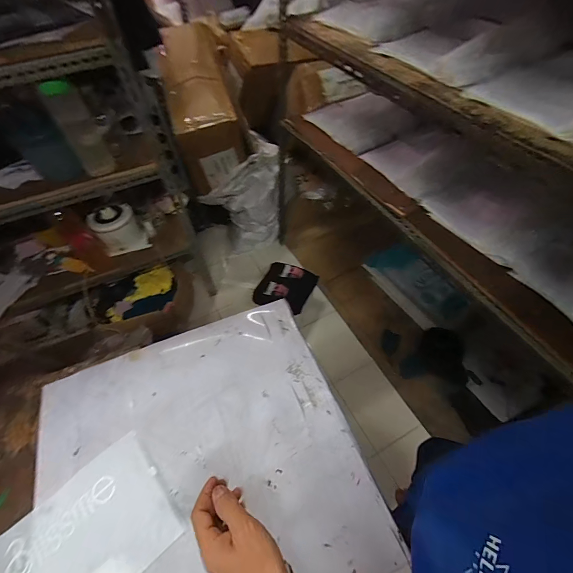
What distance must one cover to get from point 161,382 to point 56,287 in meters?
1.128

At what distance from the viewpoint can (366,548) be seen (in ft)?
1.330

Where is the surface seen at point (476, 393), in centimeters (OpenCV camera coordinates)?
(77.6, 43.4, 129.5)

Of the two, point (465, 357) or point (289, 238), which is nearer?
point (465, 357)

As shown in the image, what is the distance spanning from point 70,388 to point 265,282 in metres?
1.011

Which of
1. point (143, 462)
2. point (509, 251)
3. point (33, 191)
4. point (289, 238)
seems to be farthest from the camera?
point (289, 238)

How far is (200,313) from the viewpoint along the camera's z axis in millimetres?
1652

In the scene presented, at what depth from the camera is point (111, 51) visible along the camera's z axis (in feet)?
2.655

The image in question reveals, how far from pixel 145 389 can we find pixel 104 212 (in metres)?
1.010

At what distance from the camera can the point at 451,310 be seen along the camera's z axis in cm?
144.1

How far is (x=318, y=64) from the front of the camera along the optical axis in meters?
1.444

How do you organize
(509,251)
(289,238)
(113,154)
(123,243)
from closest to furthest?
(509,251) < (113,154) < (123,243) < (289,238)

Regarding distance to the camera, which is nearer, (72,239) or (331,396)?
(331,396)

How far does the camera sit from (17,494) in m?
0.478

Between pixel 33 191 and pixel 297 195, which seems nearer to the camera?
pixel 33 191

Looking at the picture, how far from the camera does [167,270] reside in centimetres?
161.1

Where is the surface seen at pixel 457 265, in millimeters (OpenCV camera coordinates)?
(460, -57, 853)

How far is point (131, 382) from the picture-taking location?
0.554 meters

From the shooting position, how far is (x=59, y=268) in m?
1.312

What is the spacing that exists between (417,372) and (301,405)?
1015 millimetres

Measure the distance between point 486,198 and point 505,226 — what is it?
4.76 inches

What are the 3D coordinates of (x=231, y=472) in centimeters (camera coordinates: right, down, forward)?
(-8.0, 27.1, 46.4)

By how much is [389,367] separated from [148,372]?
109.1cm
